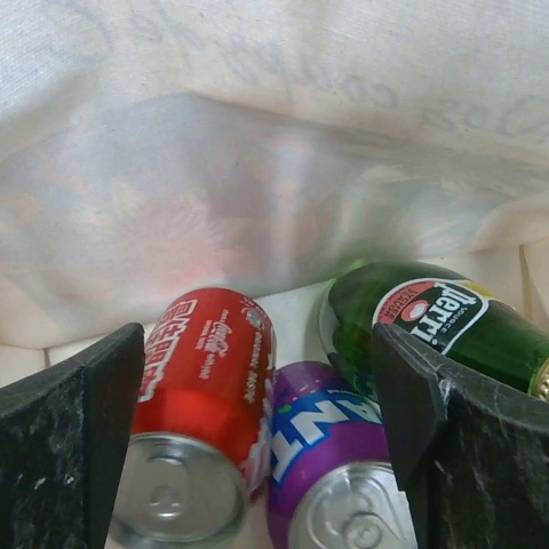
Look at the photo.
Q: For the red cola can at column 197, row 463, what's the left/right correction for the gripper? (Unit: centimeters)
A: left 1.8 centimeters
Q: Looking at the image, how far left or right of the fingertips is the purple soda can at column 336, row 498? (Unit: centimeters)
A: right 2.6 centimeters
